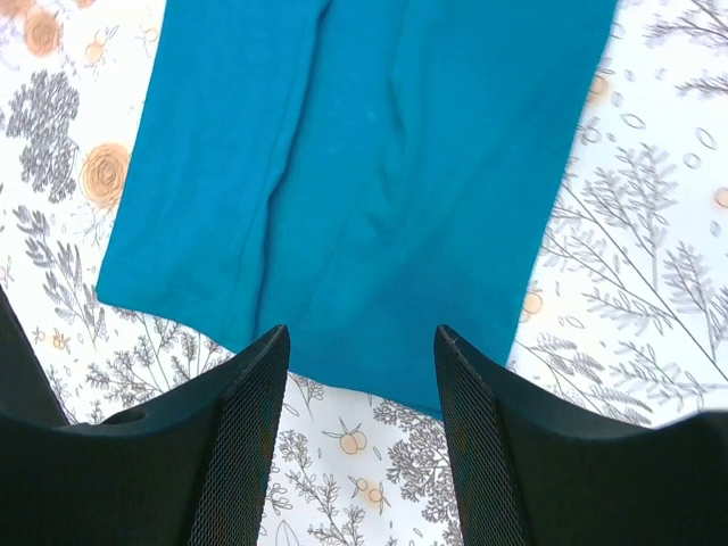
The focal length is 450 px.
Question: Between pixel x=81, y=121 and pixel x=314, y=179, which is nearer the lens?
Answer: pixel x=314, y=179

Question: Now find how far pixel x=468, y=276 is from pixel x=292, y=307. Report lengths in m. Roughly is fine. Leave out the unit.
Answer: 0.09

Question: Next, the distance between pixel x=314, y=179 and pixel x=635, y=22. Report lengths in m. Roughly is fine. Leave out the unit.
Answer: 0.17

Question: Tell me how far into the scene pixel x=292, y=307 sits, measured from the camera. Report lengths in m. Roughly is fine. Leave out the unit.
Answer: 0.24

Question: i need the depth for pixel x=468, y=276
Report lengths in m. Roughly is fine. Leave out the unit.
Answer: 0.22

Question: what depth is pixel x=635, y=22 at
Report lengths in m. Roughly is fine. Leave out the unit.
Answer: 0.21

Question: Report the depth value at pixel x=281, y=280. Report lengths in m. Roughly is fine. Leave out the unit.
Answer: 0.24

